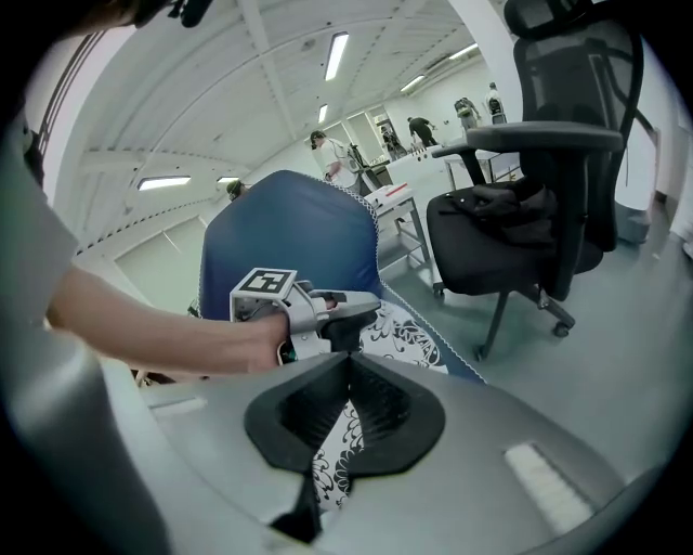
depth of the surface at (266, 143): 332.1 cm
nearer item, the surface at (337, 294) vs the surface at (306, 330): The surface at (306, 330)
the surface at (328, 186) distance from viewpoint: 30.9 cm
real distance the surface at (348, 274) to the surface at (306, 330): 25.2 cm
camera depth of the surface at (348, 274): 38.9 cm
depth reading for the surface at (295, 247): 33.9 cm
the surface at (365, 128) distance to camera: 407.0 cm
